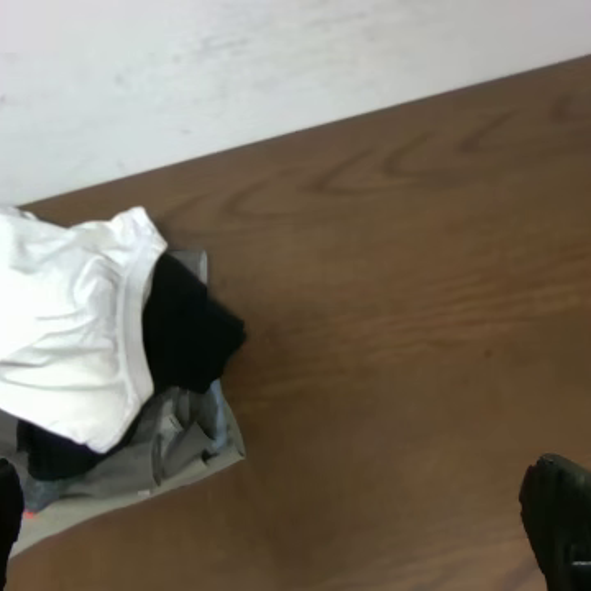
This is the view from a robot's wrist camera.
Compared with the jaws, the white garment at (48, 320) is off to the left.
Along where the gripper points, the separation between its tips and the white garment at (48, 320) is 12 inches.
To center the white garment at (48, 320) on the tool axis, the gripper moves 7 inches left and 5 inches down.
